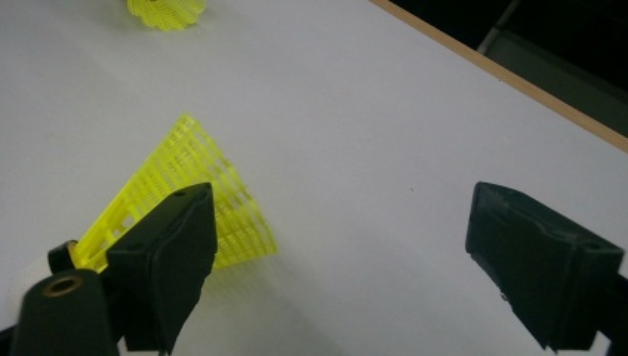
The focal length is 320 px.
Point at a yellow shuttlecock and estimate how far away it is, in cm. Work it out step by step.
Location: (169, 15)
Edges: (135, 15), (197, 15)
Apparent size = 197 - 135 = 62 px
True size ≈ 4.4 cm
Depth = focal length * true size / apparent size = 320 * 4.4 / 62 = 22.7 cm
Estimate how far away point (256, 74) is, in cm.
23.6
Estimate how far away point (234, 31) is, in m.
0.266
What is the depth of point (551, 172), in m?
0.257
